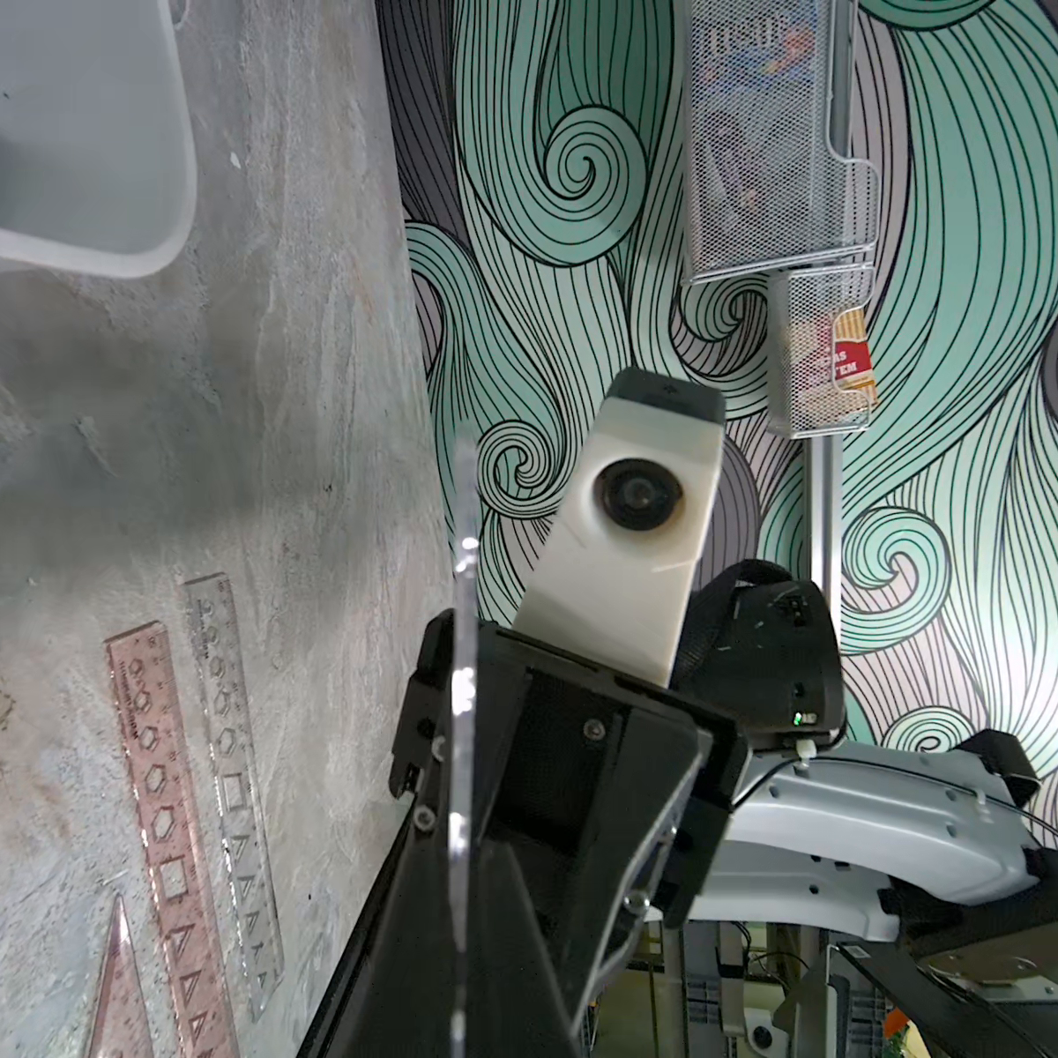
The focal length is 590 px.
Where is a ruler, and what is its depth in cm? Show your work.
Location: (212, 614)
Opposite edges: (206, 577), (267, 1002)
Span in pixels = sqrt((267 - 206)**2 + (1002 - 577)**2) = 429 px
True span ~ 21.1 cm
Depth = focal length * true span / span in pixels = 590 * 21.1 / 429 = 29.0 cm
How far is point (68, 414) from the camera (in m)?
0.221
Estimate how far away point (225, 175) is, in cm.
32.8
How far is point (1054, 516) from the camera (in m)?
0.609
